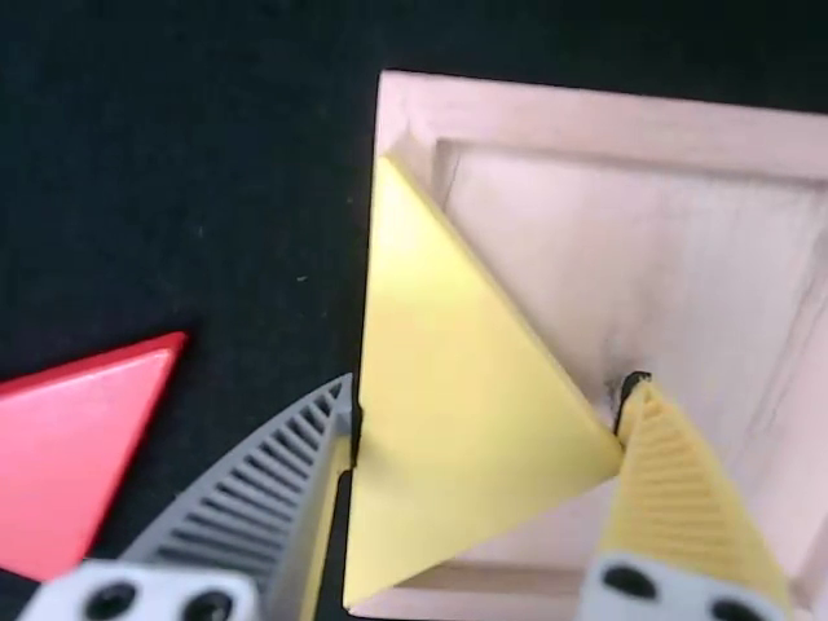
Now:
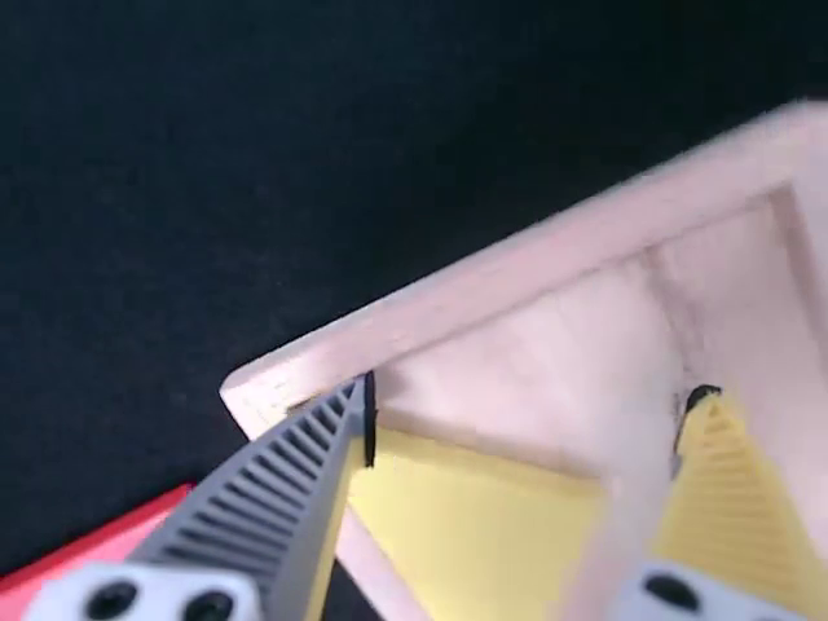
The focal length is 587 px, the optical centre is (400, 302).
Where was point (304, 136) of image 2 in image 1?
out of view
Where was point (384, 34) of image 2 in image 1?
out of view
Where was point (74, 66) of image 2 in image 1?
out of view
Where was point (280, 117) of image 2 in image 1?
out of view
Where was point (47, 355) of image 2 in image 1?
[50, 144]
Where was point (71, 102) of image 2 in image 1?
out of view
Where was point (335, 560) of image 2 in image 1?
hidden
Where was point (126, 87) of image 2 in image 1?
out of view
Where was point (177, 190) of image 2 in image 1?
out of view
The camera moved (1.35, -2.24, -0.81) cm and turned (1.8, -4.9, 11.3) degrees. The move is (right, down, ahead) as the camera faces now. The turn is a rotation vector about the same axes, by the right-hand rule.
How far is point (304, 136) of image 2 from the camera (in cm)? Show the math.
Same point in image 1: out of view, so can't triangulate
Estimated depth: about 10.0 cm
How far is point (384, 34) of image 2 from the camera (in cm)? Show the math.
Same point in image 1: out of view, so can't triangulate
Estimated depth: about 9.6 cm
